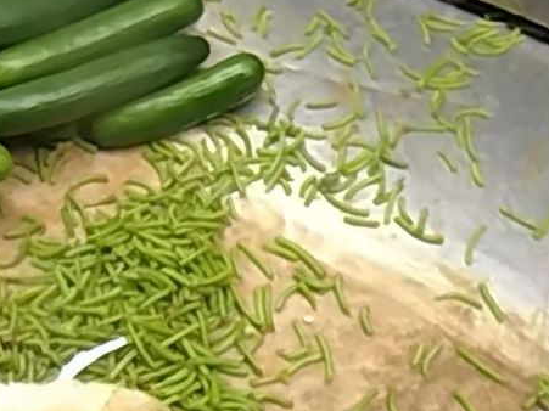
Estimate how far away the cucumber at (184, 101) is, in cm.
51.9
